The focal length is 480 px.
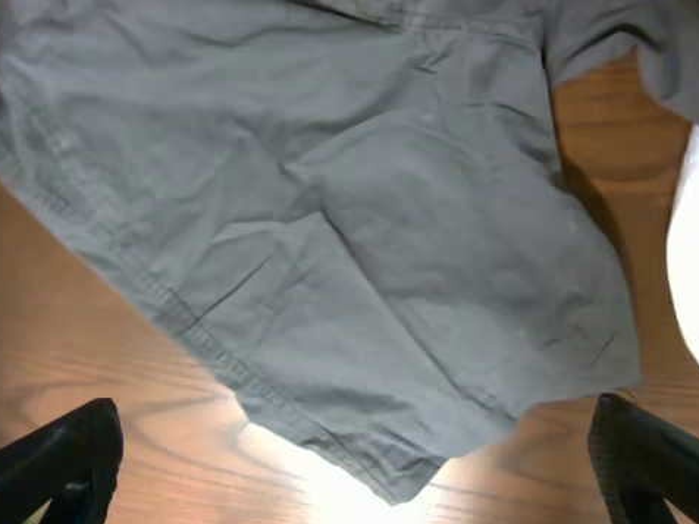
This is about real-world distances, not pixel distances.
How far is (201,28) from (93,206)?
0.166 m

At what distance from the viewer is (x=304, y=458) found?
408 millimetres

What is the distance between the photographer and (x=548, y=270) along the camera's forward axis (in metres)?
0.337

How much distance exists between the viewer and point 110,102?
363mm

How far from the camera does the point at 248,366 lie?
393 mm

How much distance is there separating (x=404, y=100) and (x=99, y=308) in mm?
305

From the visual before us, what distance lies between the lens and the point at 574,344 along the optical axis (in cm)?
34.6

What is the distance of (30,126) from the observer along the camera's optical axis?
37.9 centimetres

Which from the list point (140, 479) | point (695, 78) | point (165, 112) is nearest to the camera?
point (695, 78)

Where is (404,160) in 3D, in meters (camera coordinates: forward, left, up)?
(0.338, -0.039, 0.072)

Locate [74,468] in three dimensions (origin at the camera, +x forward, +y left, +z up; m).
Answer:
(0.080, 0.047, -0.035)

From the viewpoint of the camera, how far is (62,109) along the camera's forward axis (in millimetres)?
371

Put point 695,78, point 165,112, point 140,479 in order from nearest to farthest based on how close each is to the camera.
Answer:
point 695,78 < point 165,112 < point 140,479

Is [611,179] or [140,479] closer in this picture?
[611,179]

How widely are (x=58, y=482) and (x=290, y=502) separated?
0.387 m

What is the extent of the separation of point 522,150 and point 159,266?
0.292m

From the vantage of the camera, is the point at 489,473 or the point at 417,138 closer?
the point at 417,138

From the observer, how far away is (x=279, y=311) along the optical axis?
37.9 cm

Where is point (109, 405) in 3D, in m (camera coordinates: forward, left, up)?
(0.092, 0.047, -0.028)

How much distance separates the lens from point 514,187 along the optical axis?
32.9cm

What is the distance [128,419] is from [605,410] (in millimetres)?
434

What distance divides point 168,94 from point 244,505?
356 mm
